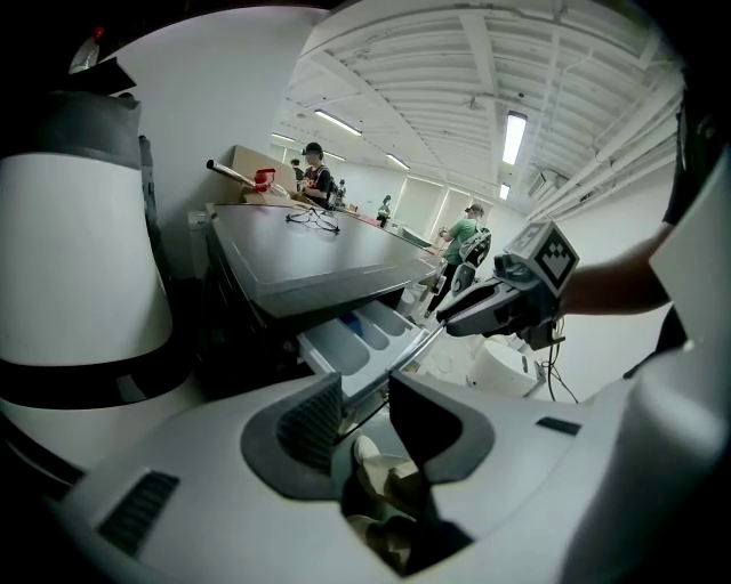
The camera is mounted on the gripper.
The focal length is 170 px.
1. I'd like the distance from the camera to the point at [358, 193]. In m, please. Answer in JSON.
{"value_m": 5.30}
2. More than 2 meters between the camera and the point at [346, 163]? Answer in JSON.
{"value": true}
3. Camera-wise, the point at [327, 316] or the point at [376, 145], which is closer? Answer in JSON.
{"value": "point at [327, 316]"}
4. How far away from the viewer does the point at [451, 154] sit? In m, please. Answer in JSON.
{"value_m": 3.08}
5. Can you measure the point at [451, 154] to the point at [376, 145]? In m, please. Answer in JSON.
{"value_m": 2.12}
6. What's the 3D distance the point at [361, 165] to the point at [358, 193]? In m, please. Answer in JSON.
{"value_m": 0.94}
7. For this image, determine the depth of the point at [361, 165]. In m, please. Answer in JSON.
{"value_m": 4.94}
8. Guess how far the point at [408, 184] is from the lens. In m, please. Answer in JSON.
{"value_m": 4.97}
